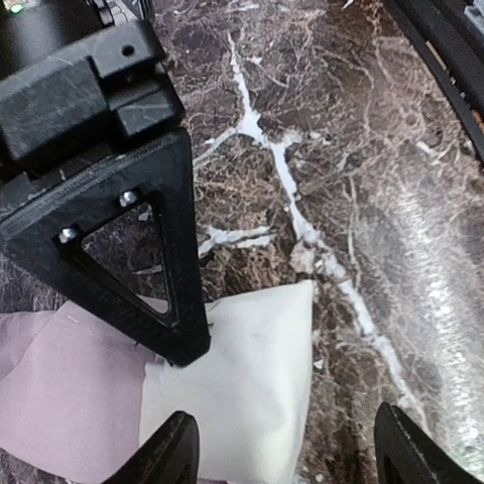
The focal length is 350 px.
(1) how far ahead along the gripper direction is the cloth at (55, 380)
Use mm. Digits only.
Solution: 41
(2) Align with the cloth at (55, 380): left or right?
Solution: left
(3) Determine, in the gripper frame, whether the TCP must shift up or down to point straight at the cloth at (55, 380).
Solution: down
